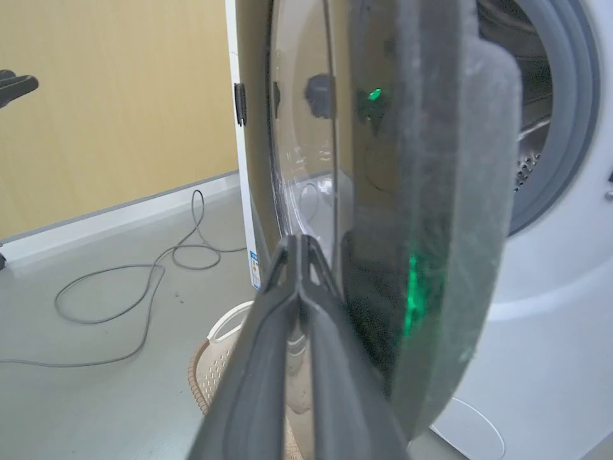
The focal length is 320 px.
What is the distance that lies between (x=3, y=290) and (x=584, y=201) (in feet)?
3.834

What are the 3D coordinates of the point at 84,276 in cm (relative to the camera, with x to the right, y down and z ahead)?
(-61.4, 13.0, 83.4)

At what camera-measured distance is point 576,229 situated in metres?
0.283

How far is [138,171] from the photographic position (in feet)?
3.322

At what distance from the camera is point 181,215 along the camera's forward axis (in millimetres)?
1121

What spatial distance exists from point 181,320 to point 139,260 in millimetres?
294

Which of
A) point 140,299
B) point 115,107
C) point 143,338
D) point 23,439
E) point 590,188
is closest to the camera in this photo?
point 590,188

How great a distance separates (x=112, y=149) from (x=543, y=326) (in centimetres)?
109.4

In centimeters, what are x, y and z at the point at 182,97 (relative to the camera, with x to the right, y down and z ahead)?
(-40.5, -43.4, 100.1)

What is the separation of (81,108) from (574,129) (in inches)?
41.74

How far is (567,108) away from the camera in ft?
0.826

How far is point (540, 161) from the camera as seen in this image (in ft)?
0.920

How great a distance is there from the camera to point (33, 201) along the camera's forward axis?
0.853 meters

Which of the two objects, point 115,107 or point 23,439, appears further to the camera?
point 115,107

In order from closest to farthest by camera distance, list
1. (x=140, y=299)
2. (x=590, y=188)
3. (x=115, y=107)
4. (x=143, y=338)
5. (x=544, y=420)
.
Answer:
(x=590, y=188) < (x=544, y=420) < (x=143, y=338) < (x=140, y=299) < (x=115, y=107)

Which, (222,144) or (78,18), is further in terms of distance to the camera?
(222,144)

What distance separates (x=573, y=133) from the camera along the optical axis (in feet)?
0.847

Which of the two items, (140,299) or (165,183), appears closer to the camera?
(140,299)

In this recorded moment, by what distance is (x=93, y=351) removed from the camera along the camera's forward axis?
0.639m

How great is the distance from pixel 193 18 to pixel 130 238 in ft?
2.327

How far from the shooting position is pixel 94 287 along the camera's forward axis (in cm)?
79.7

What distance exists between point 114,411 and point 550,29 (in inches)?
30.53

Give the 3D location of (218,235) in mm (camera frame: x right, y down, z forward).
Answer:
(-288, 17, 1014)
